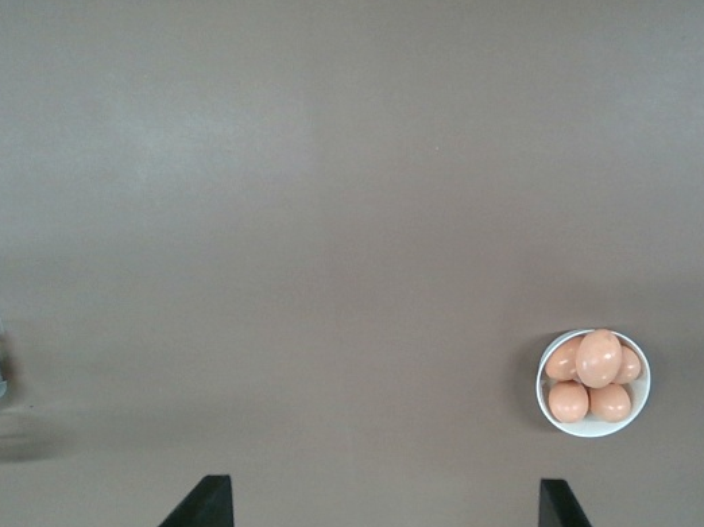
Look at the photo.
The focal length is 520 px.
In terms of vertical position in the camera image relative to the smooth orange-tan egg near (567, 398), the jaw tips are further down.
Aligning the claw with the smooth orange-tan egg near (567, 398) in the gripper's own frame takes 16.4 cm right and 8.9 cm down.
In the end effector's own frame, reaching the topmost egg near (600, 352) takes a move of 19.1 cm right, 3.5 cm down and 36.0 cm forward.
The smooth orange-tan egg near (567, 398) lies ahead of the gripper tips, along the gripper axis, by 38.0 cm.
